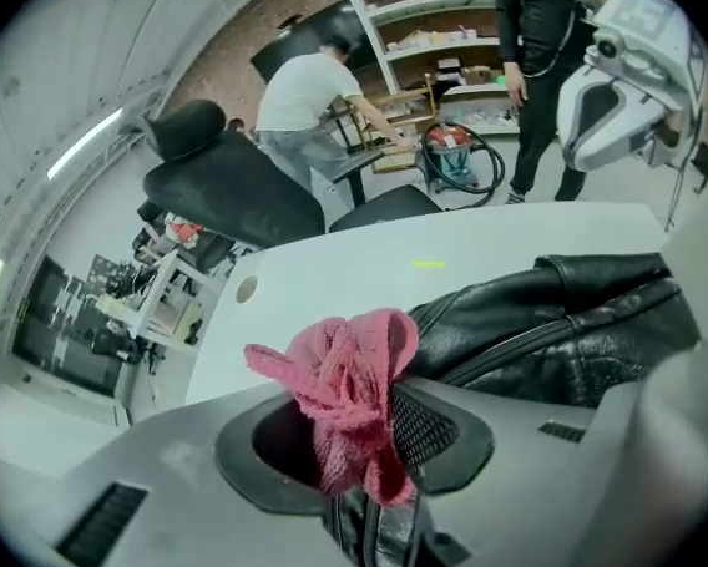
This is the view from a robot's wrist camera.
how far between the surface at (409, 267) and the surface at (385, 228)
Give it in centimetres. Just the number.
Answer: 7.7
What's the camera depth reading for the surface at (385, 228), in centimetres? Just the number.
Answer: 25.9
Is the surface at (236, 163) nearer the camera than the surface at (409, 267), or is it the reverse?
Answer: surface at (409, 267)
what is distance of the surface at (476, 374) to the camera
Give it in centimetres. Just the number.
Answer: 8.9
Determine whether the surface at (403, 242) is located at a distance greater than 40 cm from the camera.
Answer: no
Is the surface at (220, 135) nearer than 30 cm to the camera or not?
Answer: no
